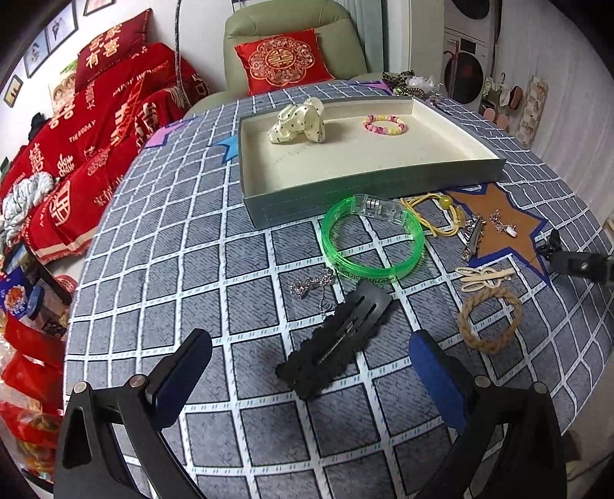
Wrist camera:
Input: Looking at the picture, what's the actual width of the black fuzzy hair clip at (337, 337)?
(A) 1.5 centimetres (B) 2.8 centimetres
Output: B
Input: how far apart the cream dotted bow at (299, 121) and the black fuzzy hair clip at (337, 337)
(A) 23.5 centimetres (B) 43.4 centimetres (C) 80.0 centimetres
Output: A
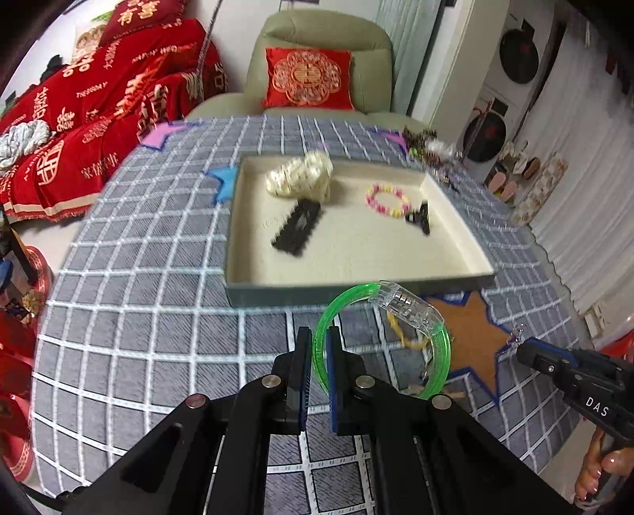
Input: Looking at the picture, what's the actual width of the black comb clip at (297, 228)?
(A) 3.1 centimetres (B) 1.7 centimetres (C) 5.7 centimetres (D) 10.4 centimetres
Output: A
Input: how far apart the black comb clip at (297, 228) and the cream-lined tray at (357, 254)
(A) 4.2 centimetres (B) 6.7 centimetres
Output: B
